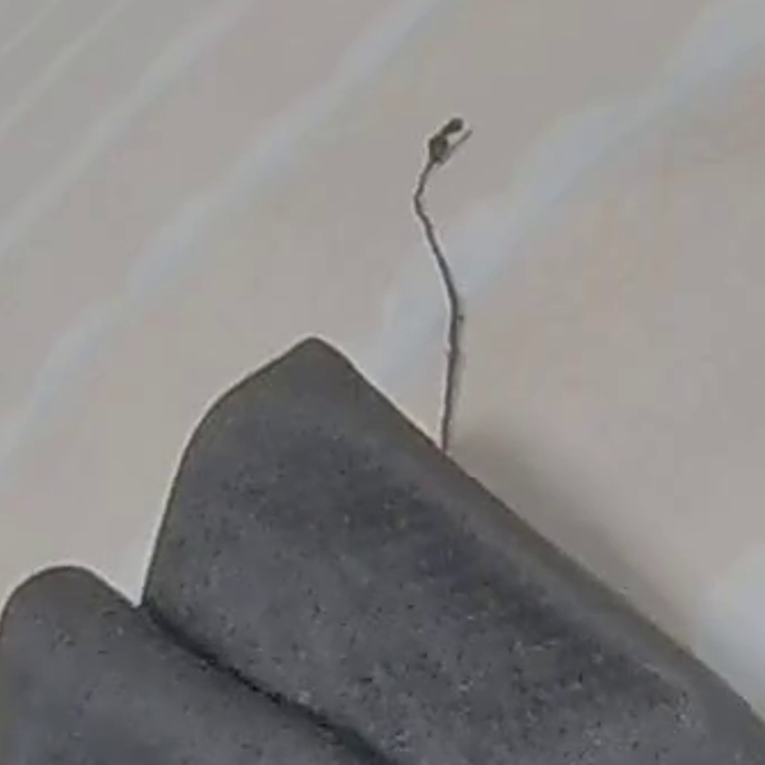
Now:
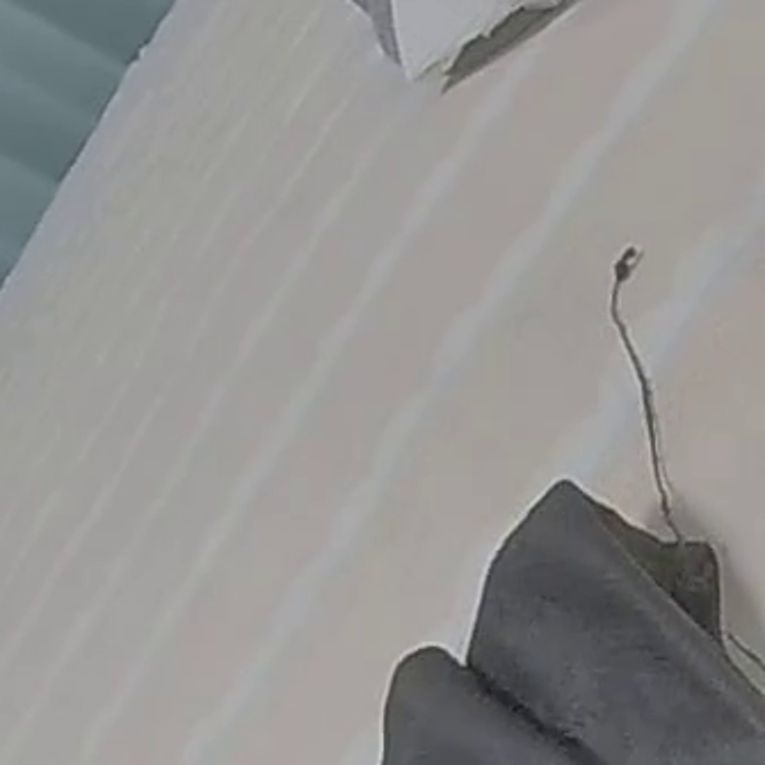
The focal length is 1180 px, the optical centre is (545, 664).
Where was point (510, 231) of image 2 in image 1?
[279, 100]
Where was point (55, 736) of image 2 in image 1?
out of view
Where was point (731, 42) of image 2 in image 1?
out of view
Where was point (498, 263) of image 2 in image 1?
[256, 137]
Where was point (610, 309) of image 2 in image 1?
[414, 198]
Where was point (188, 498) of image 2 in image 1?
out of view
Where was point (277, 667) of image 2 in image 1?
out of view
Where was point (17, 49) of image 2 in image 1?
out of view
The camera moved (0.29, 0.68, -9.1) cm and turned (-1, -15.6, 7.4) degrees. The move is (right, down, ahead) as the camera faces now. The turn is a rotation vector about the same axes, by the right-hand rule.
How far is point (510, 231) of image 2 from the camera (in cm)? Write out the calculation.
Match in image 1: (279, 100)
Lens distortion: too large to triangulate
Estimated depth ~ 32.1 cm
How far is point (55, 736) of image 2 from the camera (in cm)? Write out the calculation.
Match in image 1: out of view, so can't triangulate
Estimated depth ~ 46.2 cm
